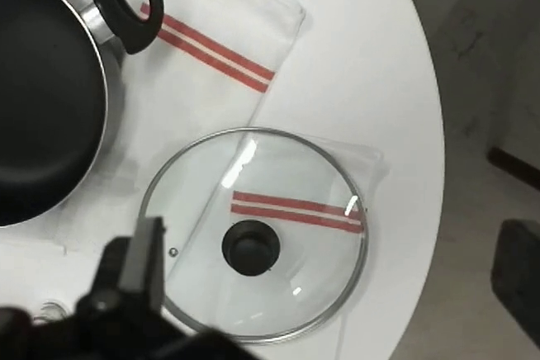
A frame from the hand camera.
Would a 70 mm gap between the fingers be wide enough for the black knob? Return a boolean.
true
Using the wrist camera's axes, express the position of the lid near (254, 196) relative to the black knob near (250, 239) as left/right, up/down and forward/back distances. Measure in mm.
7 mm to the right / 41 mm up / 48 mm forward
